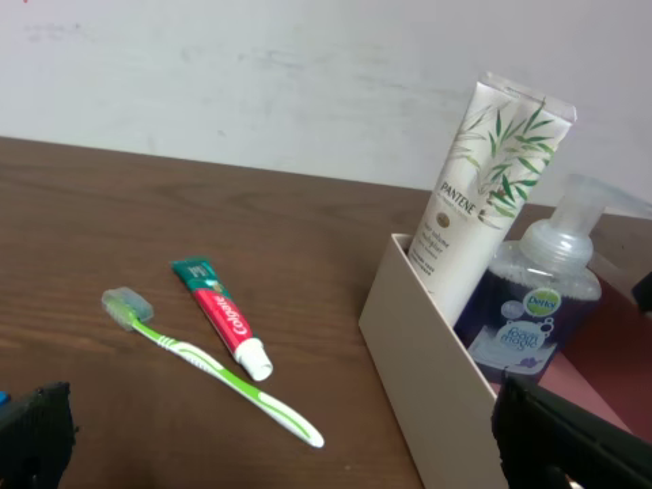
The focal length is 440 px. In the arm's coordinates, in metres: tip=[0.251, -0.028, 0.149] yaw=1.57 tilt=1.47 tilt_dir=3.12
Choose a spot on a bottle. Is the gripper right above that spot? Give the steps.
Bottle: at (535, 296)
Where the gripper would land: below the image
Error right in the image ≈ 0.200 m
Error up in the image ≈ 0.175 m
Image right, in the arm's axes = (cos(yaw), sin(yaw)) = (cos(1.57), sin(1.57)) = (0.001, 1.000)
Image up, in the arm's axes = (-sin(yaw), cos(yaw)) = (-1.000, 0.001)
Move = error right * image right + error up * image up = 0.200 * (0.001, 1.000) + 0.175 * (-1.000, 0.001) = (-0.175, 0.200) m
New position = tip + move = (0.251, -0.028) + (-0.175, 0.200) = (0.076, 0.172) m
Distance to move = sqrt((-0.175)^2 + 0.200^2) = 0.266 m
Lined up (within 0.02 m)? 0.266 >= 0.02, so no
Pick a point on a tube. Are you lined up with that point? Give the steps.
Tube: at (518, 121)
Where the gripper would land: below the image
Error right in the image ≈ 0.128 m
Error up in the image ≈ 0.174 m
Image right, in the arm's axes = (cos(yaw), sin(yaw)) = (cos(1.57), sin(1.57)) = (0.001, 1.000)
Image up, in the arm's axes = (-sin(yaw), cos(yaw)) = (-1.000, 0.001)
Move = error right * image right + error up * image up = 0.128 * (0.001, 1.000) + 0.174 * (-1.000, 0.001) = (-0.174, 0.128) m
New position = tip + move = (0.251, -0.028) + (-0.174, 0.128) = (0.077, 0.100) m
Distance to move = sqrt((-0.174)^2 + 0.128^2) = 0.216 m
Lined up (within 0.02 m)? 0.216 >= 0.02, so no
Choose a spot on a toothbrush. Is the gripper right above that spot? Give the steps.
Toothbrush: at (128, 307)
Where the gripper would land: below the image
Error right in the image ≈ -0.078 m
Error up in the image ≈ 0.189 m
Image right, in the arm's axes = (cos(yaw), sin(yaw)) = (cos(1.57), sin(1.57)) = (0.001, 1.000)
Image up, in the arm's axes = (-sin(yaw), cos(yaw)) = (-1.000, 0.001)
Move = error right * image right + error up * image up = -0.078 * (0.001, 1.000) + 0.189 * (-1.000, 0.001) = (-0.189, -0.078) m
New position = tip + move = (0.251, -0.028) + (-0.189, -0.078) = (0.062, -0.106) m
Distance to move = sqrt((-0.189)^2 + (-0.078)^2) = 0.204 m
Lined up (within 0.02 m)? 0.204 >= 0.02, so no
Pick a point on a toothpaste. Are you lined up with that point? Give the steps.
Toothpaste: at (194, 270)
Where the gripper would land: below the image
Error right in the image ≈ -0.037 m
Error up in the image ≈ 0.245 m
Image right, in the arm's axes = (cos(yaw), sin(yaw)) = (cos(1.57), sin(1.57)) = (0.001, 1.000)
Image up, in the arm's axes = (-sin(yaw), cos(yaw)) = (-1.000, 0.001)
Move = error right * image right + error up * image up = -0.037 * (0.001, 1.000) + 0.245 * (-1.000, 0.001) = (-0.245, -0.037) m
New position = tip + move = (0.251, -0.028) + (-0.245, -0.037) = (0.006, -0.065) m
Distance to move = sqrt((-0.245)^2 + (-0.037)^2) = 0.248 m
Lined up (within 0.02 m)? 0.248 >= 0.02, so no
